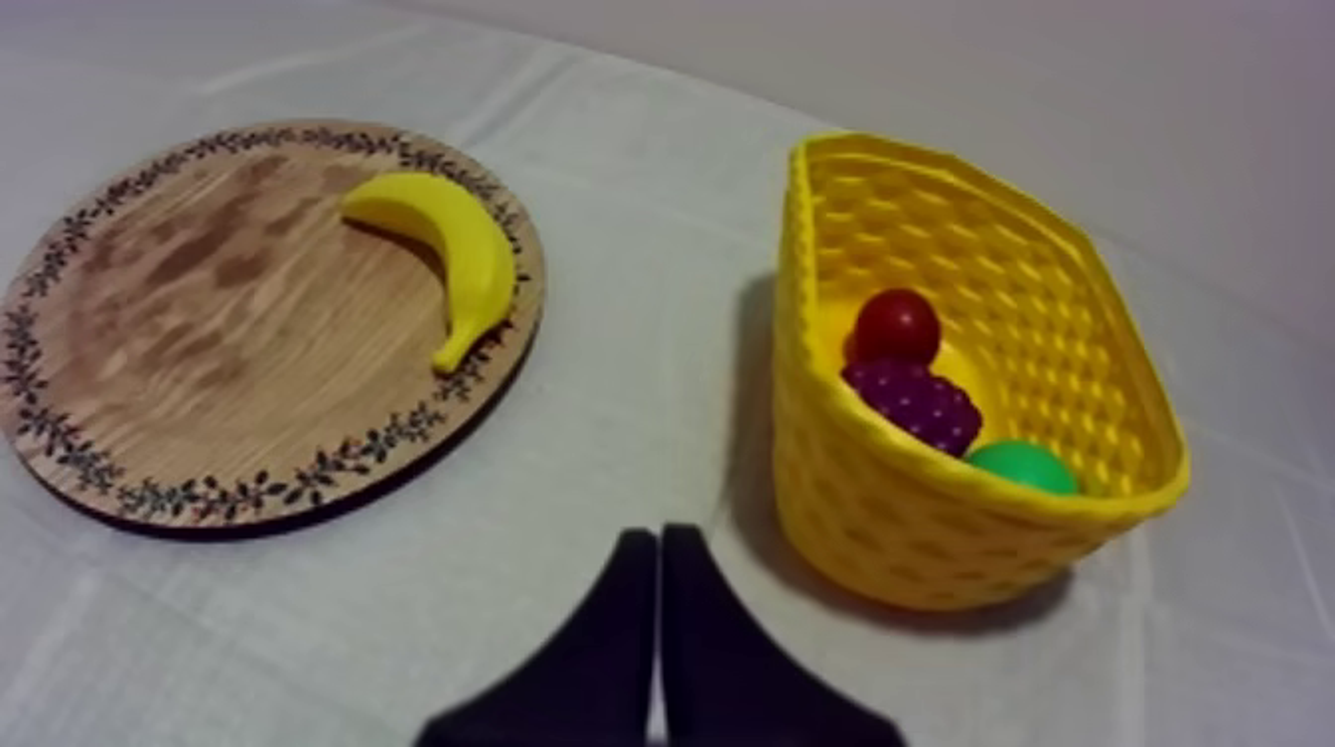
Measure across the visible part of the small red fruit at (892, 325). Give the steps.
Physical span: about 4.5 cm
Edge pixels: (855, 324), (941, 327)
Apparent span = sqrt((941 - 855)^2 + (327 - 324)^2) = 86 px
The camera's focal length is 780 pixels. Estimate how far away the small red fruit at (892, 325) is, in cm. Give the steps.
Depth = focal length * physical span / apparent span = 780 * 4.5 / 86 = 40.8 cm
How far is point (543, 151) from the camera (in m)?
0.483
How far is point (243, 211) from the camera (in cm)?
38.1
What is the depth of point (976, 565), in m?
0.261
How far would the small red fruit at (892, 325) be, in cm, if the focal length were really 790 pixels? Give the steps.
Depth = focal length * physical span / apparent span = 790 * 4.5 / 86 = 41.3 cm
